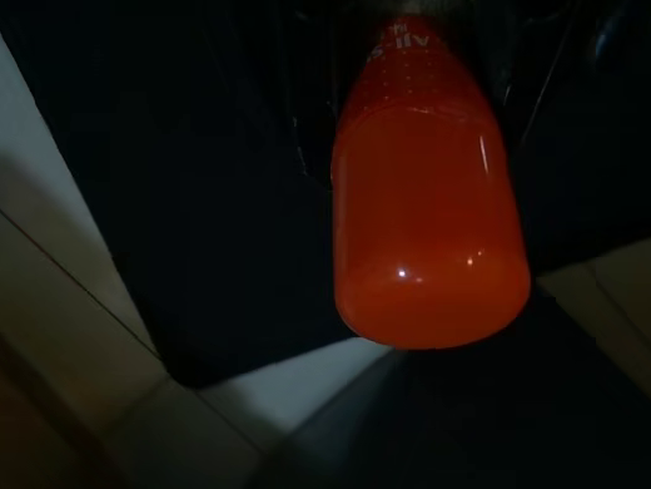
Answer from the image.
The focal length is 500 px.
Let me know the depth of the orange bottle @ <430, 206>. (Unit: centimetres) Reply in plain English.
About 6.2 cm.
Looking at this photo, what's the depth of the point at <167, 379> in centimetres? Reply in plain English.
Roughly 81.6 cm from the viewpoint.
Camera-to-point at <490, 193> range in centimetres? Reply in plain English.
The point at <490, 193> sits about 6.3 cm away.
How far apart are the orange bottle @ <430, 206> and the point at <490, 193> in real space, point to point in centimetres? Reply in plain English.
Estimated: 0.8 cm.
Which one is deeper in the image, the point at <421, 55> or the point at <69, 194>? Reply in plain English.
My answer is the point at <69, 194>.
